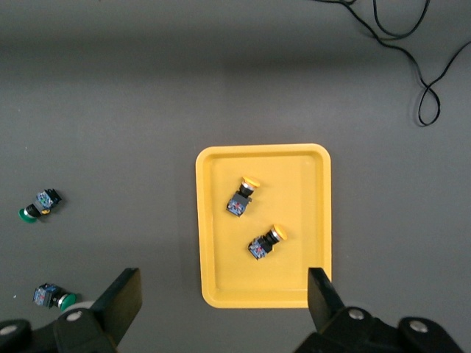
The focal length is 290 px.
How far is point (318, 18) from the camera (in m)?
0.56
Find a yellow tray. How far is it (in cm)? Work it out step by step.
Position in the image: (291, 198)
Edges: (262, 145), (266, 307)
Size in the image = √((266 − 262)² + (307 − 145)²) = 162 px
True size ≈ 33.1 cm
Depth = focal length × true size ÷ size in the image = 290 × 33.1 ÷ 162 = 59.3 cm
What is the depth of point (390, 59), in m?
0.56
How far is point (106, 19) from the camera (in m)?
0.58
